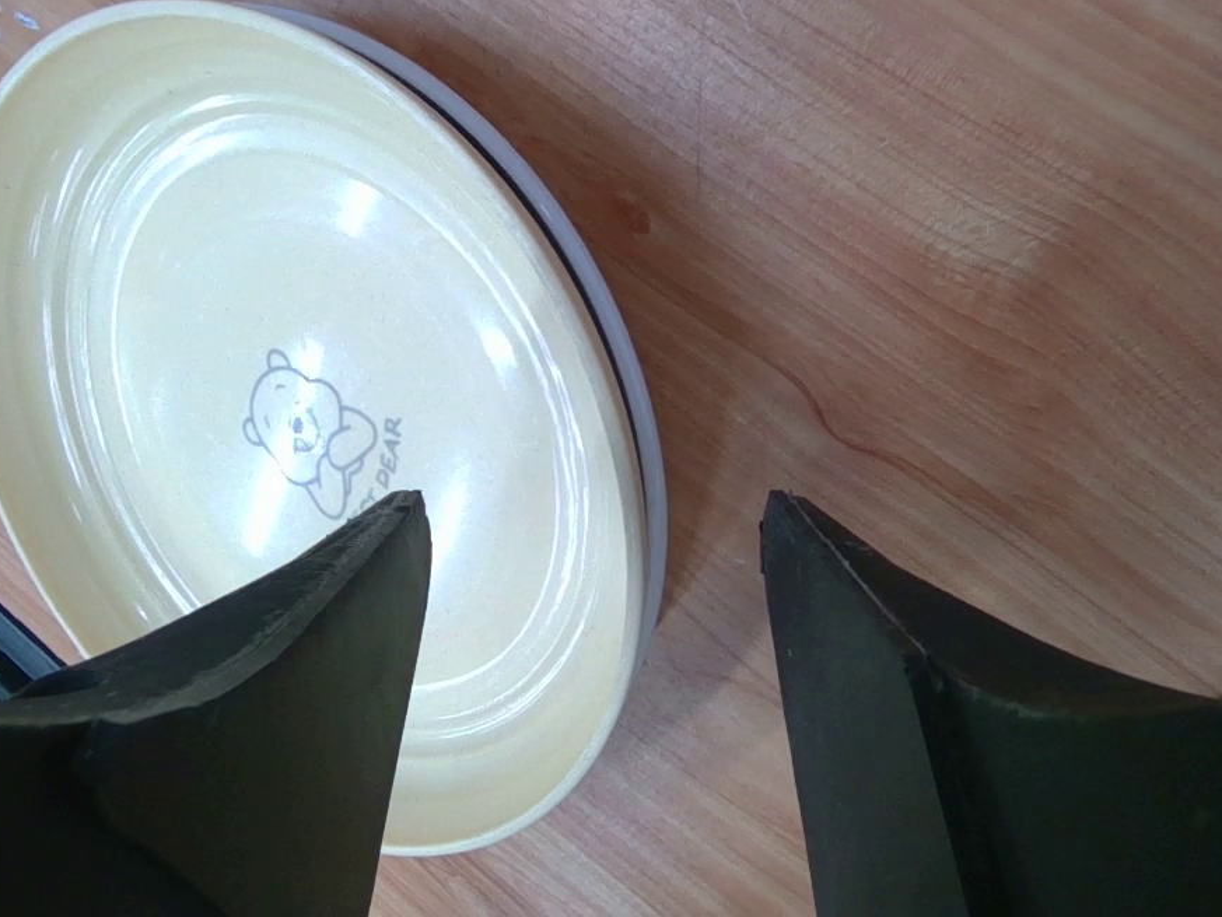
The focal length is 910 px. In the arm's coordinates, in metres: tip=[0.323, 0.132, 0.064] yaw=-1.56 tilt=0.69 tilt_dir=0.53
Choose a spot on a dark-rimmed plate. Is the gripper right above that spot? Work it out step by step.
Dark-rimmed plate: at (619, 361)
Spot straight below the gripper: (624, 481)
Error right in the picture ≈ -0.006 m
Error up in the picture ≈ 0.018 m
Picture right, in the arm's axes = (cos(yaw), sin(yaw)) = (cos(-1.56), sin(-1.56)) = (0.011, -1.000)
Picture up, in the arm's axes = (-sin(yaw), cos(yaw)) = (1.000, 0.011)
Move = error right * picture right + error up * picture up = -0.006 * (0.011, -1.000) + 0.018 * (1.000, 0.011) = (0.018, 0.006) m
Goal = tip + move = (0.323, 0.132) + (0.018, 0.006) = (0.341, 0.138) m
Length of the move = sqrt(0.018^2 + 0.006^2) = 0.019 m
Lined up (within 0.02 m)? 0.019 < 0.02, so yes
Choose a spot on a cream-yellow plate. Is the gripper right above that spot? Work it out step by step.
Cream-yellow plate: at (280, 392)
Spot straight below the gripper: (624, 481)
Error right in the picture ≈ -0.100 m
Error up in the picture ≈ 0.000 m
Picture right, in the arm's axes = (cos(yaw), sin(yaw)) = (cos(-1.56), sin(-1.56)) = (0.011, -1.000)
Picture up, in the arm's axes = (-sin(yaw), cos(yaw)) = (1.000, 0.011)
Move = error right * picture right + error up * picture up = -0.100 * (0.011, -1.000) + 0.000 * (1.000, 0.011) = (-0.001, 0.100) m
Goal = tip + move = (0.323, 0.132) + (-0.001, 0.100) = (0.322, 0.232) m
Length of the move = sqrt((-0.001)^2 + 0.100^2) = 0.100 m
Lined up (within 0.02 m)? 0.100 >= 0.02, so no
